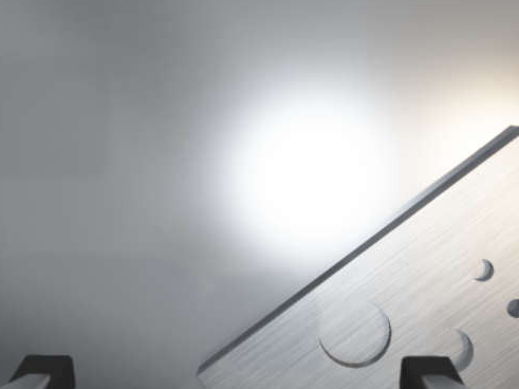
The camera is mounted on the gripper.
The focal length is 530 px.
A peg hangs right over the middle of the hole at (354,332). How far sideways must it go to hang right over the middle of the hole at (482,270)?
45mm.
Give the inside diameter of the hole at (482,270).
7mm.
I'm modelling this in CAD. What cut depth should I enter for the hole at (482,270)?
4mm.
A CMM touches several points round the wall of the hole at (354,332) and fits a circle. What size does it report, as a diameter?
23mm.
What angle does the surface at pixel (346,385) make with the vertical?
90 degrees.
